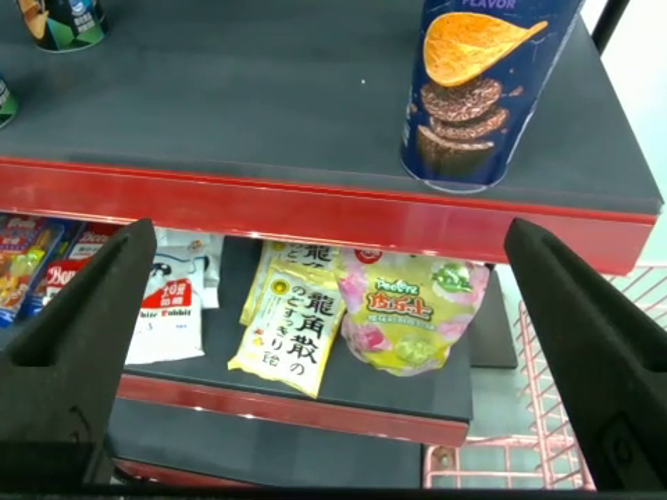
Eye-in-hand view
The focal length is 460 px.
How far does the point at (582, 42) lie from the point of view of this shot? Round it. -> I'd estimate 37 cm.
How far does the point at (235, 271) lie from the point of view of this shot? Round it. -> I'd estimate 70 cm.
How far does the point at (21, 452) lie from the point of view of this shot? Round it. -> I'd estimate 6 cm.
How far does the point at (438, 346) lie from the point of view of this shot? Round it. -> I'd estimate 58 cm.
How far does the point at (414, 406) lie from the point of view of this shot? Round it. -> I'd estimate 60 cm.
